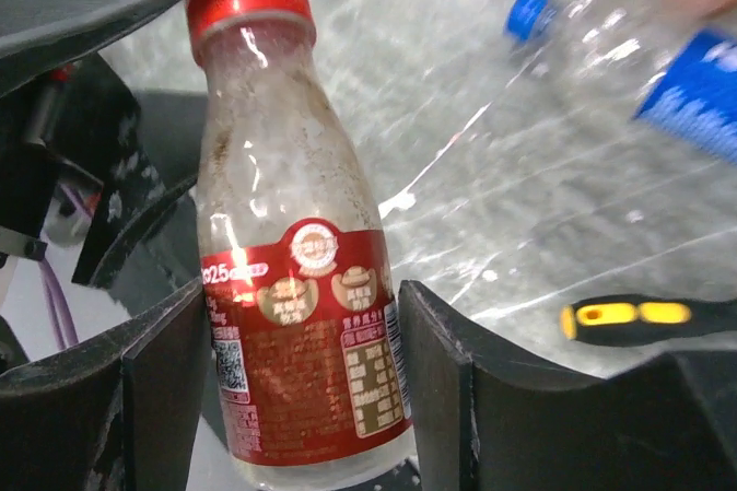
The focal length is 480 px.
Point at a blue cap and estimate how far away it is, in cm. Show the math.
Pixel: (534, 12)
Endpoints: (515, 3), (547, 25)
Span in pixels = √((547 - 515)² + (25 - 3)²) = 39 px
Actual span ≈ 2.4 cm
Distance = focal length × actual span / span in pixels = 480 × 2.4 / 39 = 29.5 cm
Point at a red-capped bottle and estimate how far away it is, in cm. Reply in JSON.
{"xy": [295, 272], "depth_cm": 12.4}
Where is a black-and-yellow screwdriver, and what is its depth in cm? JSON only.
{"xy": [631, 319], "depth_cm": 26.8}
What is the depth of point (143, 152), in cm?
22.4
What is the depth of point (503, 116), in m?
0.324
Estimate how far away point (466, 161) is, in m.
0.332
